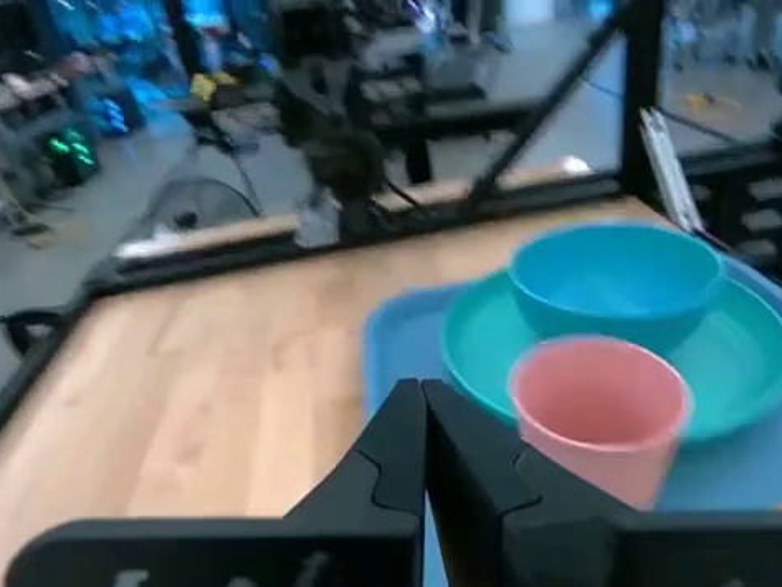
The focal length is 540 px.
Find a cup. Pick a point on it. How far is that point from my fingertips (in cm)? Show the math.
Where the fingertips would meet: at (415, 396), depth ≈ 11.0 cm
Cup: at (602, 402), depth ≈ 30.7 cm
Ahead = object depth - fingertip depth = 30.7 - 11.0 = 19.7 cm
Right of the fingertips ≈ 12.6 cm
Down from the fingertips ≈ 3.8 cm
Total distance = √(ahead² + right² + down²) = √(19.7² + 12.6² + 3.8²) = 23.7 cm
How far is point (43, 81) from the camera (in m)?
4.586
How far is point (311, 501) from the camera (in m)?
0.061
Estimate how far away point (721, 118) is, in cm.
339.9
